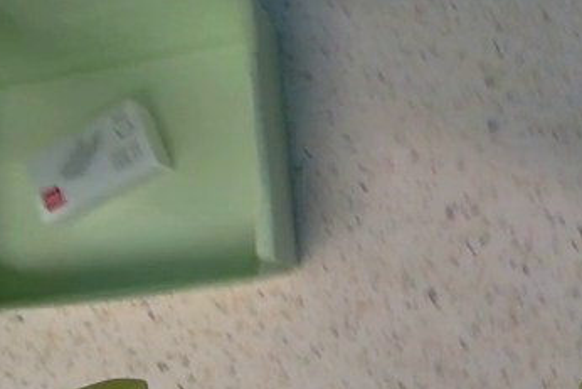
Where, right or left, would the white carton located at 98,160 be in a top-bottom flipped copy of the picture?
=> left
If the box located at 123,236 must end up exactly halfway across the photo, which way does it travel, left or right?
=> right
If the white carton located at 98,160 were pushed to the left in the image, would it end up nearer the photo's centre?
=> no
